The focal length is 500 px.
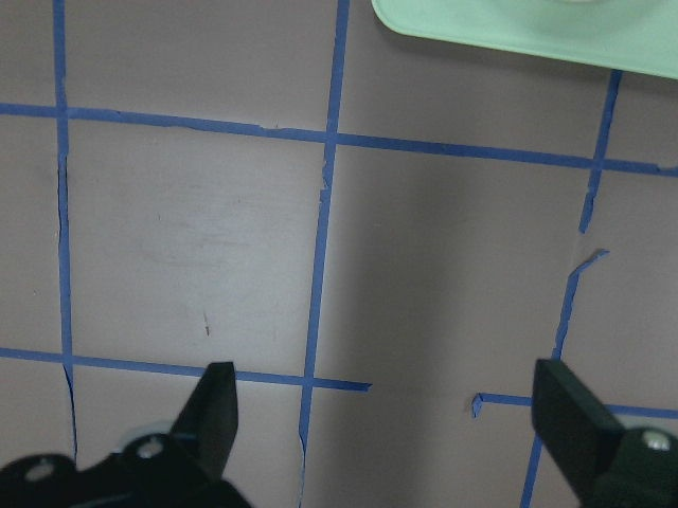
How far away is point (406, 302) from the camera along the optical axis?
468 mm

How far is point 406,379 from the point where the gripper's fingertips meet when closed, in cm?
34.2

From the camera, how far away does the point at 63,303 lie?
18.48 inches

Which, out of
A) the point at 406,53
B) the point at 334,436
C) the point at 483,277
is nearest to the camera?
the point at 406,53

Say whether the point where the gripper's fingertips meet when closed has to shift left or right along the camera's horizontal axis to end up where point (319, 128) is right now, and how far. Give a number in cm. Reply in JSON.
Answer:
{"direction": "left", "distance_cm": 3.6}

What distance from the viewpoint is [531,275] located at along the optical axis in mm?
461

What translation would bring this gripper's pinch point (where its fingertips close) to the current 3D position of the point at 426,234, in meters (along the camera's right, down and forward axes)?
(0.060, -0.055, 0.293)

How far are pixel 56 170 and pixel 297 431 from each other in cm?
33.3

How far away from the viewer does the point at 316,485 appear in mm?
515

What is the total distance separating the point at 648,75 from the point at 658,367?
10.82 inches

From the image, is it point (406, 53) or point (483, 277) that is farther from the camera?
point (483, 277)

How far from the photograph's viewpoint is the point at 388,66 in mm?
419

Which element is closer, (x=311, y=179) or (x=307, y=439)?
(x=311, y=179)

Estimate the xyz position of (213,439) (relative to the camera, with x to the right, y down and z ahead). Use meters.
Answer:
(-0.033, 0.046, 0.121)

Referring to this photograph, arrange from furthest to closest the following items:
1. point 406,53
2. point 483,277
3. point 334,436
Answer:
point 334,436 > point 483,277 > point 406,53

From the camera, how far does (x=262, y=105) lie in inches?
16.79

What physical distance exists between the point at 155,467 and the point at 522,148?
411 millimetres

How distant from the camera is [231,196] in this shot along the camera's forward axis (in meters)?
0.444

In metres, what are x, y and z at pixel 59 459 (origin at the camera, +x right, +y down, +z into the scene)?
(-0.056, 0.041, 0.097)

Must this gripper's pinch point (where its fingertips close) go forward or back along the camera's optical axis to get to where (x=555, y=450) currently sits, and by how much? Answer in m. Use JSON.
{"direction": "back", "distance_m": 0.031}

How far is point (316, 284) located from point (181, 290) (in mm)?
126

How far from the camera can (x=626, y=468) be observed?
0.296 ft

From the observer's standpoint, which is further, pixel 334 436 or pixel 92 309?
pixel 334 436

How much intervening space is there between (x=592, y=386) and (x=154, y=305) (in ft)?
1.419

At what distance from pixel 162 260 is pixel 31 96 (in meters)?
0.178

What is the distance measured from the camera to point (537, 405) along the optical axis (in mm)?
141

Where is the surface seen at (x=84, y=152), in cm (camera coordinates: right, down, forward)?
(-23.2, -8.8, 43.6)
